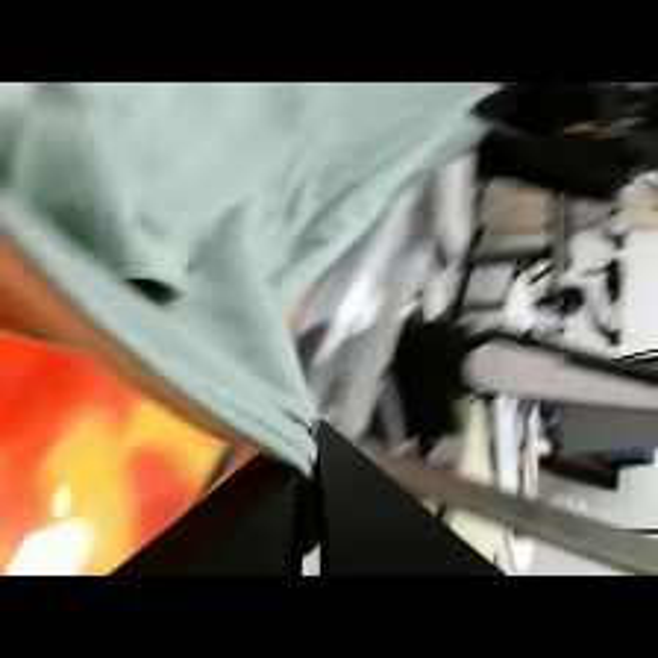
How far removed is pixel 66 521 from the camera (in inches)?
14.22

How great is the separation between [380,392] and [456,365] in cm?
9.2

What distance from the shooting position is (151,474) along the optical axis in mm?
419

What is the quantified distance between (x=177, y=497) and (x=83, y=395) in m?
0.108

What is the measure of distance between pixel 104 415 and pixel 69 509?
5.2 centimetres

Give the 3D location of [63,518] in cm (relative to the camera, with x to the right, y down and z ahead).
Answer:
(-12.4, 9.1, 35.9)

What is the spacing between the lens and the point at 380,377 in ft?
2.449

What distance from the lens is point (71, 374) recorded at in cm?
36.0

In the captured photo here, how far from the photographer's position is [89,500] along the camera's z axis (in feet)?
1.232

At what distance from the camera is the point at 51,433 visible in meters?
0.351

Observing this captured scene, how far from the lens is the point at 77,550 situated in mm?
368

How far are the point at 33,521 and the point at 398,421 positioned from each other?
51.6 centimetres

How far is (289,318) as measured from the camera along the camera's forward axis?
0.581 m

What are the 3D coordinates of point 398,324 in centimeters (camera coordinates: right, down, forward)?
(10.2, -1.7, 79.1)

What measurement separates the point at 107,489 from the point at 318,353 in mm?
277

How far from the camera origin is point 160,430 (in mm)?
424

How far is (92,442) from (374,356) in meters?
0.405

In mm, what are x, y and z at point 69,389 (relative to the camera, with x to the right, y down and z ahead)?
(-121, 25, 359)
